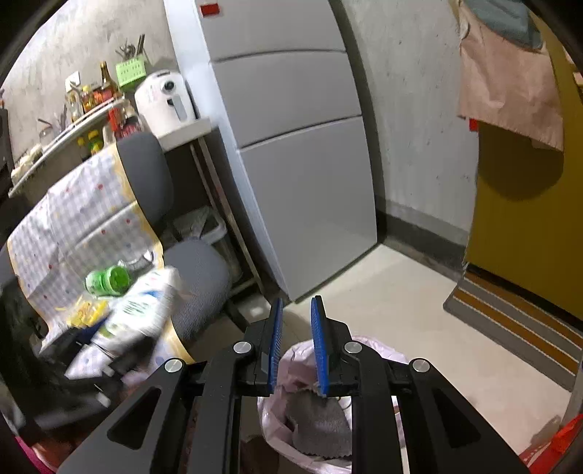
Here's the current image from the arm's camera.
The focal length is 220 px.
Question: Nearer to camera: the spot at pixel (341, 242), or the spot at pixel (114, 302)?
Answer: The spot at pixel (114, 302)

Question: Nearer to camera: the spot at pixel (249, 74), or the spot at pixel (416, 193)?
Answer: The spot at pixel (249, 74)

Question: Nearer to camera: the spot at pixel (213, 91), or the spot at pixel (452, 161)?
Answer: The spot at pixel (213, 91)

